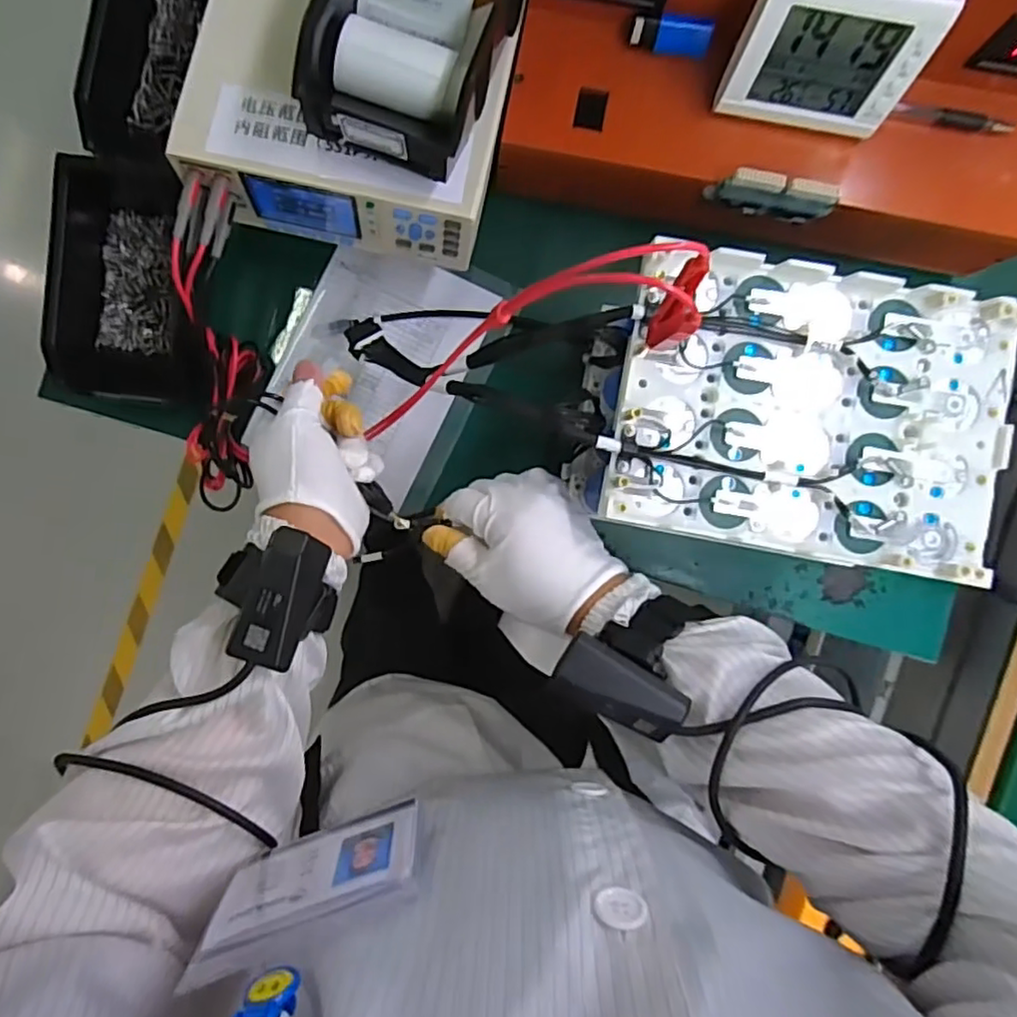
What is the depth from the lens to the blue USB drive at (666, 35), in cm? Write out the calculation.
Edge pixels: (629, 30), (712, 42)
Actual span across the view ~ 5.9 cm
Span in the image = sqrt((712 - 629)**2 + (42 - 30)**2) = 84 px
Focal length ~ 650 px
Depth = focal length * actual span / span in the image = 650 * 5.9 / 84 = 45.7 cm
